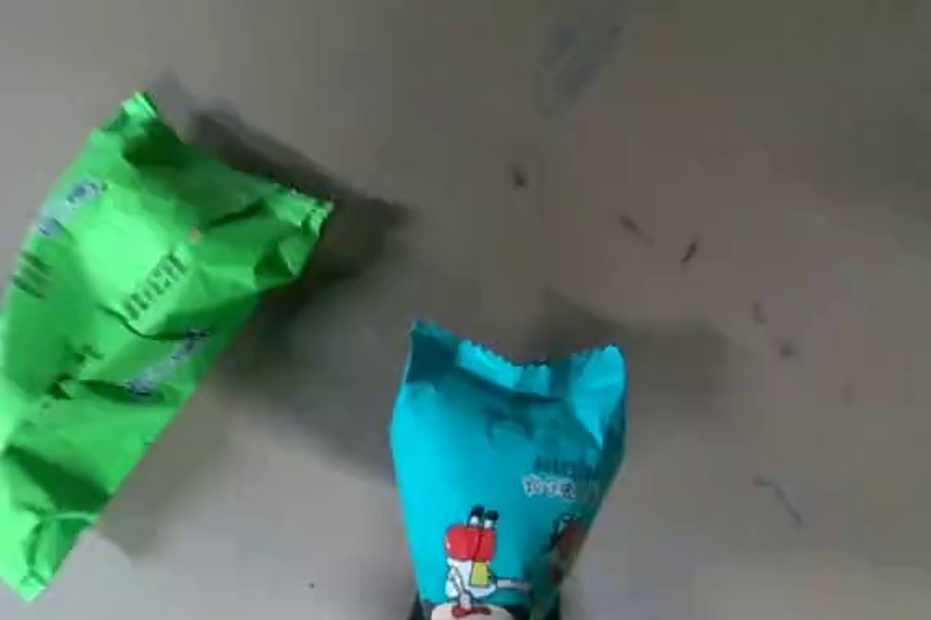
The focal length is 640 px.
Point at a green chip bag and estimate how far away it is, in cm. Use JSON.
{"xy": [130, 326], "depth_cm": 14.4}
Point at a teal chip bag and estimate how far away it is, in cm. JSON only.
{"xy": [503, 493], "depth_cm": 11.7}
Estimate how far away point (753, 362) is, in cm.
19.3
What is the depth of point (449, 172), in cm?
18.4
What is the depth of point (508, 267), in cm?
18.5
